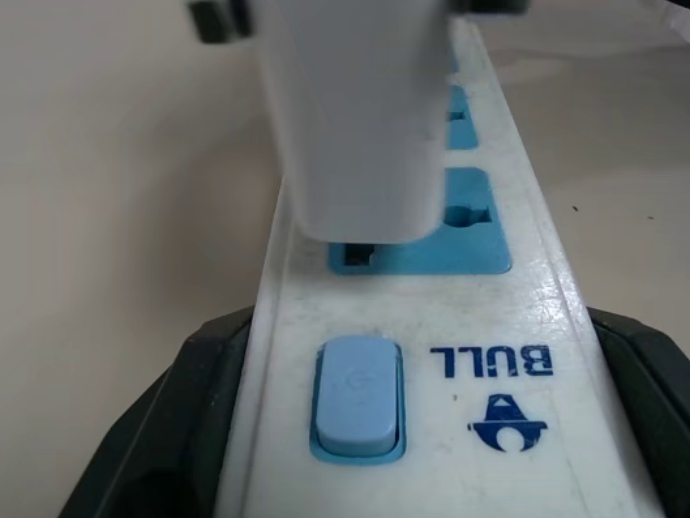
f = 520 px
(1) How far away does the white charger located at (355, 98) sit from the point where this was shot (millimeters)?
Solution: It's 64 millimeters away.
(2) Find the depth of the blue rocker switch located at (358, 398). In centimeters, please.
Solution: Somewhere near 6.9 centimeters.
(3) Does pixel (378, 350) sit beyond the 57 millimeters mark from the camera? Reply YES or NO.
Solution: YES
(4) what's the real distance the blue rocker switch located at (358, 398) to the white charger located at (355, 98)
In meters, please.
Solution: That's roughly 0.039 meters.
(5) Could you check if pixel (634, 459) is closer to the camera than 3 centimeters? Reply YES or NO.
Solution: NO
